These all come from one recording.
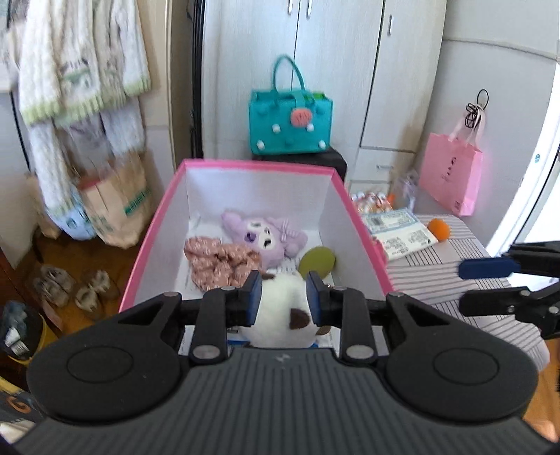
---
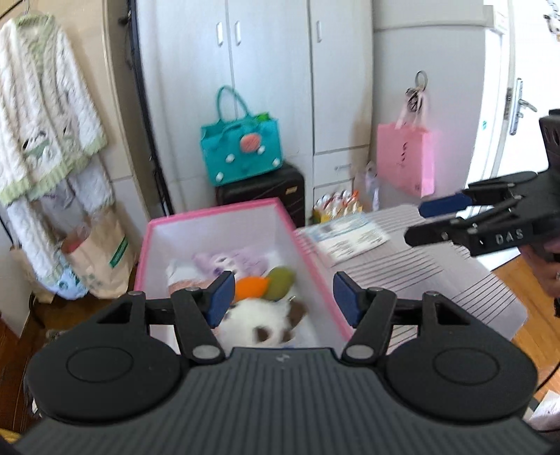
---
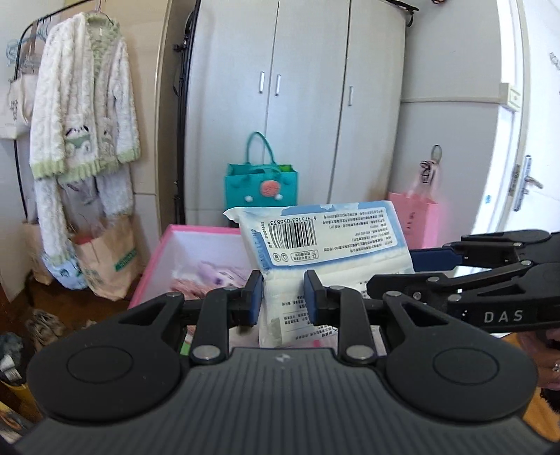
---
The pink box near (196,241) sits 43.4 cm from the camera.
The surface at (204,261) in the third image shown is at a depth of 45.0 cm.
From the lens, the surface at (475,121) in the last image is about 70.5 cm away.
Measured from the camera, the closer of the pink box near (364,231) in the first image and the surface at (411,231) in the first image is the pink box near (364,231) in the first image.
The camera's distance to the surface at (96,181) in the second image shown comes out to 91.8 cm.
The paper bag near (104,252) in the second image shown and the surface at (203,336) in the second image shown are 106.0 cm apart.
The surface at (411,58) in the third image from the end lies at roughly 87.4 cm from the camera.
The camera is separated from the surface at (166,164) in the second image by 98.6 cm.
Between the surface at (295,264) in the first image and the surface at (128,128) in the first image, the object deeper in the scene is the surface at (128,128) in the first image.
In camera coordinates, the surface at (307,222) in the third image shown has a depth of 16.2 cm.
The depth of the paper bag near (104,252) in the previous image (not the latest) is 86.6 cm.
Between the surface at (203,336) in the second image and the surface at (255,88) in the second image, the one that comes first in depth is the surface at (203,336) in the second image.
